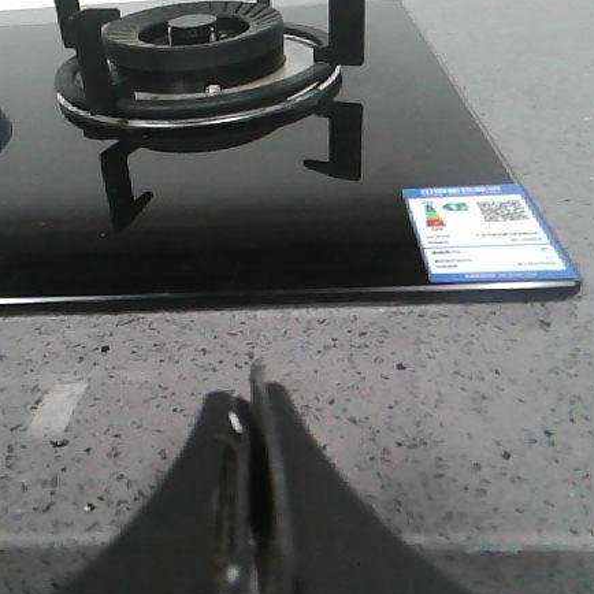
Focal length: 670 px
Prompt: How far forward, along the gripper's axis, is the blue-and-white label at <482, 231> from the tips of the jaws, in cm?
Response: 13.6 cm

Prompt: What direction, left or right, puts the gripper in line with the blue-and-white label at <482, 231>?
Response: right

